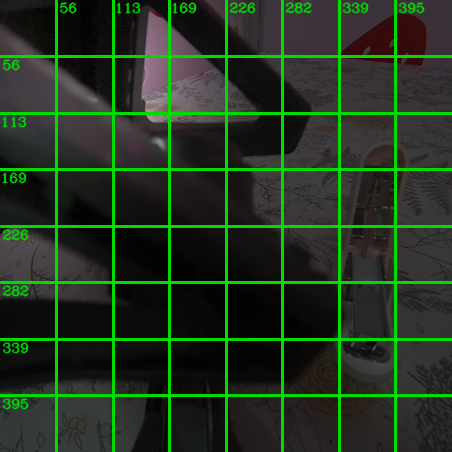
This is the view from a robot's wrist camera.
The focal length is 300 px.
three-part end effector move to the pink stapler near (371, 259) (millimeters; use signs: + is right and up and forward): (+103, +14, +84)
